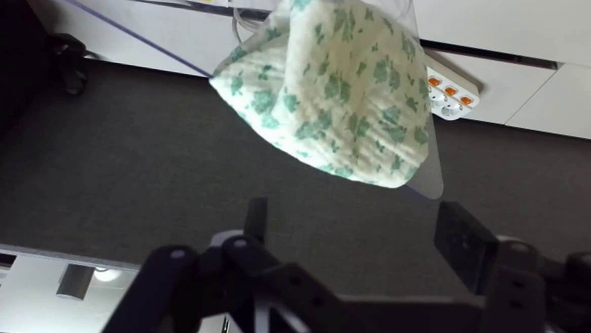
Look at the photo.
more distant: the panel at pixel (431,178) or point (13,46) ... point (13,46)
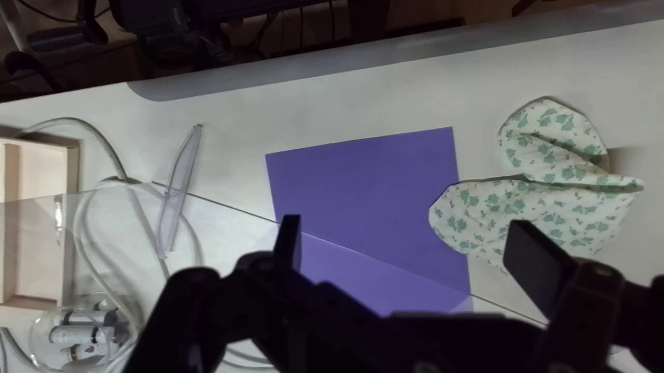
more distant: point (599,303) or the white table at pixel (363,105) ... the white table at pixel (363,105)
